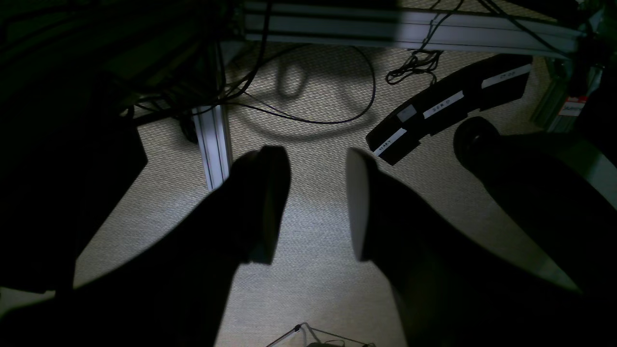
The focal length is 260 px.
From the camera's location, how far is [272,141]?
27.34 inches
